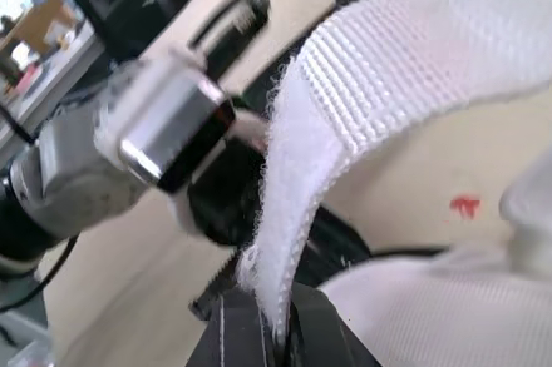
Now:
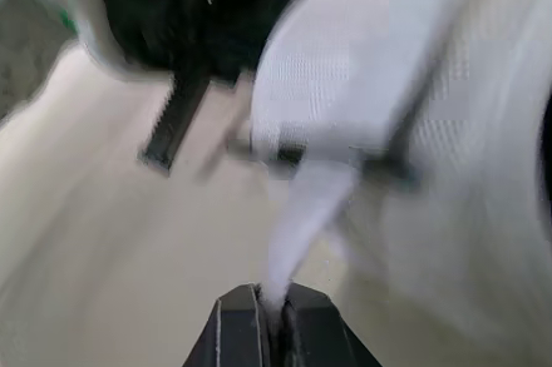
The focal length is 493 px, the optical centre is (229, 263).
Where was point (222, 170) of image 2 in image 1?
hidden
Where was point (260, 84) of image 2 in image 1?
hidden
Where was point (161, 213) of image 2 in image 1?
hidden
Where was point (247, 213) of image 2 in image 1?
out of view
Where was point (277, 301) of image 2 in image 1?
on the gripper
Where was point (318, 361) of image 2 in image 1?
on the gripper
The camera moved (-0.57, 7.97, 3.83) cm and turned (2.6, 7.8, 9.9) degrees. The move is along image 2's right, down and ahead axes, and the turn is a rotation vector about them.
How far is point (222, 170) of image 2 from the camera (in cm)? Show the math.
Same point in image 1: hidden, so can't triangulate
Depth ≈ 22.4 cm
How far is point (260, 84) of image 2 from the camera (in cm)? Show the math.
Same point in image 1: hidden, so can't triangulate
Depth ≈ 12.9 cm
